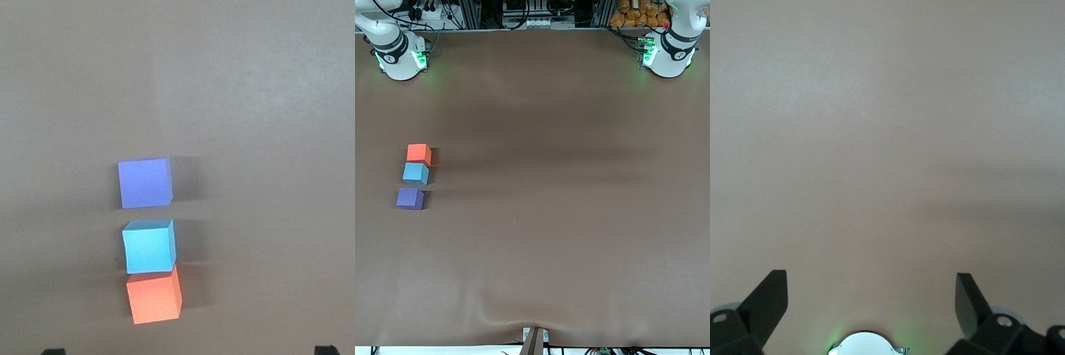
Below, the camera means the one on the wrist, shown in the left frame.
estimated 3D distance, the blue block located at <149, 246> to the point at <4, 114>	27cm
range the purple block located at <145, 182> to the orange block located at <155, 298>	16cm
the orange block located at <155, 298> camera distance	56cm
